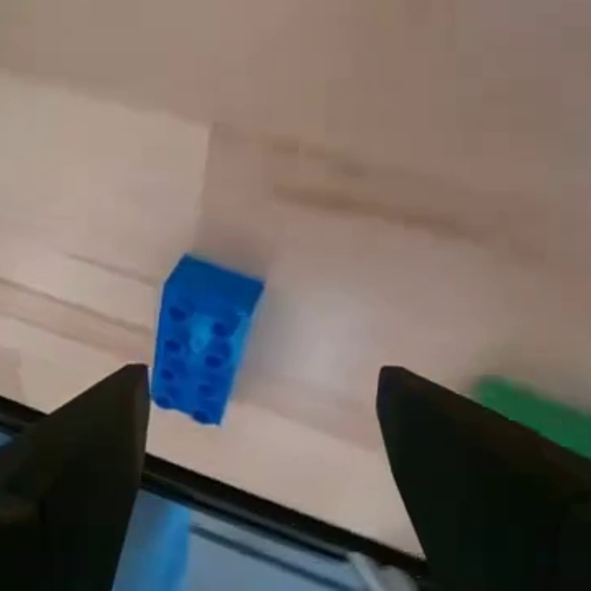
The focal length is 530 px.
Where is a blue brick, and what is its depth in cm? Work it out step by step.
Position in the image: (210, 296)
Endpoints: (158, 327), (241, 353)
Size in the image = sqrt((241 - 158)^2 + (353 - 327)^2) = 87 px
True size: about 3.1 cm
Depth = focal length * true size / size in the image = 530 * 3.1 / 87 = 18.9 cm
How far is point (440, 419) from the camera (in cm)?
8.1
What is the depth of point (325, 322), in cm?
18.6
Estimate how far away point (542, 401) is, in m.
0.174
